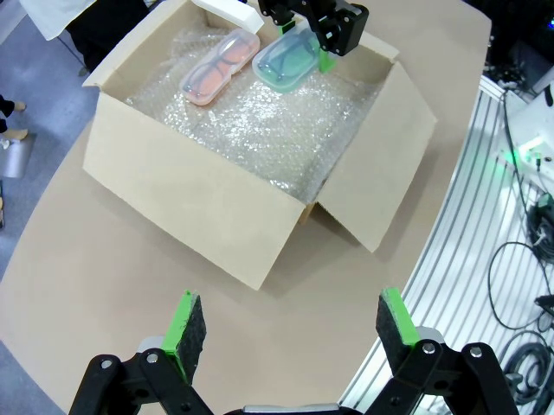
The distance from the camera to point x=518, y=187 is 61.5 cm.
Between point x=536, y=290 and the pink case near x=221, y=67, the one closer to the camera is the pink case near x=221, y=67.
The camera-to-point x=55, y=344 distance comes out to 39.4 cm.
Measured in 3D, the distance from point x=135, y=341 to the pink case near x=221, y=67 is 44.7 cm.
